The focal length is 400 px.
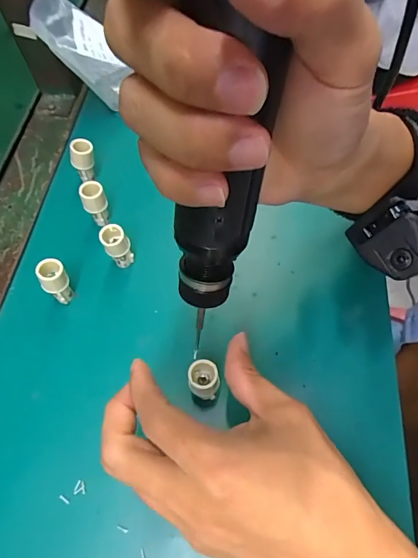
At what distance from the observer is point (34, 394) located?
0.283 meters

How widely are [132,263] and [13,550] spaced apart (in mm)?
210

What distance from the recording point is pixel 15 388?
284 millimetres

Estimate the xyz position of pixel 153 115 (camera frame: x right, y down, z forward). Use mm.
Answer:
(-17, -50, 122)

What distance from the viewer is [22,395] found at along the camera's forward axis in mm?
282

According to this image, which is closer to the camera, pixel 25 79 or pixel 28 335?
pixel 28 335

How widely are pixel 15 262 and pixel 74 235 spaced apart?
54 mm

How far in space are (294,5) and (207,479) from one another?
0.523ft

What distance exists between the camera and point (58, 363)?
0.969 ft

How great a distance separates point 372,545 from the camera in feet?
0.519

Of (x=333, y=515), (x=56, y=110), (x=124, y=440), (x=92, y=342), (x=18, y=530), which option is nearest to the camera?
(x=333, y=515)

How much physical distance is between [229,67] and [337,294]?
22.8 centimetres

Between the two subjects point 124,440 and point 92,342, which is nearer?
point 124,440

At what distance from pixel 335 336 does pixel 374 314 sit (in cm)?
3.3

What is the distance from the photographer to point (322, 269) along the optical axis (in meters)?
0.308

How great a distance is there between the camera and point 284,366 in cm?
29.0

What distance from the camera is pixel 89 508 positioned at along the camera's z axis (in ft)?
0.806

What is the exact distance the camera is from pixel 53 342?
30.2 cm

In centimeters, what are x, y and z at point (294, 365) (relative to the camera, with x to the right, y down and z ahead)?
(6.3, 6.4, 28.9)

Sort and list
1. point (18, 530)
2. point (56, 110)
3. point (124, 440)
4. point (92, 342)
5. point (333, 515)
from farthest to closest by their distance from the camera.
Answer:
point (56, 110) > point (92, 342) > point (18, 530) > point (124, 440) > point (333, 515)

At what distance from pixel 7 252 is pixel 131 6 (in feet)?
0.932

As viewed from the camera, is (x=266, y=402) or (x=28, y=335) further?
(x=28, y=335)

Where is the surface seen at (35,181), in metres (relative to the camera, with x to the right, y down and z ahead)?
(-0.167, -0.093, 0.383)
